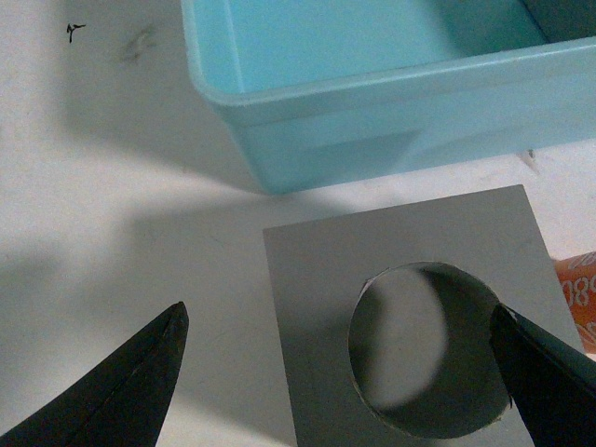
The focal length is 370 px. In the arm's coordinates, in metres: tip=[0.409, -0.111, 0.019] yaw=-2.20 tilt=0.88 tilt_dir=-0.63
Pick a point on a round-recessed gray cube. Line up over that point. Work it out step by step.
Round-recessed gray cube: pixel (318, 279)
Spot straight below the gripper: (327, 311)
Offset right in the picture ≈ -0.002 m
Offset up in the picture ≈ 0.010 m
Picture right, in the arm's axes = (cos(yaw), sin(yaw)) = (cos(-2.20), sin(-2.20)) = (-0.589, -0.808)
Picture up, in the arm's axes = (-sin(yaw), cos(yaw)) = (0.808, -0.589)
Move = offset right × picture right + offset up × picture up = -0.002 × (-0.589, -0.808) + 0.010 × (0.808, -0.589) = (0.009, -0.004) m
New position = tip + move = (0.409, -0.111) + (0.009, -0.004) = (0.418, -0.115) m
Distance to move = √(0.009² + (-0.004)²) = 0.010 m
Lined up already (within 0.02 m)? 0.010 < 0.02, so yes
